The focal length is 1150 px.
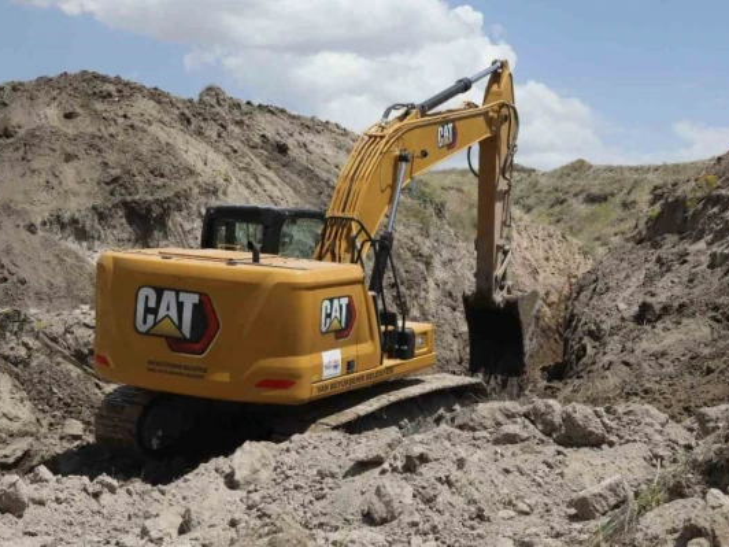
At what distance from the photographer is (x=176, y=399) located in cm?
971

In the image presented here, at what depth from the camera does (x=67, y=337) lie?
12.4 meters

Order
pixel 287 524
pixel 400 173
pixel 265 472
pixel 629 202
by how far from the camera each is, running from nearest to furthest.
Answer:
pixel 287 524, pixel 265 472, pixel 400 173, pixel 629 202

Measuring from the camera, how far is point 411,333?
1037 cm

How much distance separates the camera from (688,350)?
12443 millimetres

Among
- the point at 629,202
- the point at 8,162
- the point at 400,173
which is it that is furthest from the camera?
the point at 629,202

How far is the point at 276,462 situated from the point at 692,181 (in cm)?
1285

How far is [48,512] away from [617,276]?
1209cm

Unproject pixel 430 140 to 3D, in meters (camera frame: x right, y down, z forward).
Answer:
(0.67, -1.34, 11.63)

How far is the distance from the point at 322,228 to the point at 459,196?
11.9m

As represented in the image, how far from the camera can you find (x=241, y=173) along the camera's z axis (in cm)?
1713

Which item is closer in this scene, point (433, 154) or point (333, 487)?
point (333, 487)

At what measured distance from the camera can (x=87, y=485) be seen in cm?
754

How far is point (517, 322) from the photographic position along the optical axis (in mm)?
14306

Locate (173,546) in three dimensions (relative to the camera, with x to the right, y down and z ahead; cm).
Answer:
(-106, 151, 638)

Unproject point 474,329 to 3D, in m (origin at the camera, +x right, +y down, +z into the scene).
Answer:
(1.40, 0.71, 14.57)

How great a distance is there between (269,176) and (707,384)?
8.82 m

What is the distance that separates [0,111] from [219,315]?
8473 mm

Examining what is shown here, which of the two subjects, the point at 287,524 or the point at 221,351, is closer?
the point at 287,524

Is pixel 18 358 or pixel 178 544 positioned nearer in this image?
pixel 178 544

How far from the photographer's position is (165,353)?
350 inches

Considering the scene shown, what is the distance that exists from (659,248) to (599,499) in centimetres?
1168

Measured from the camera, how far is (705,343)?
12449 mm
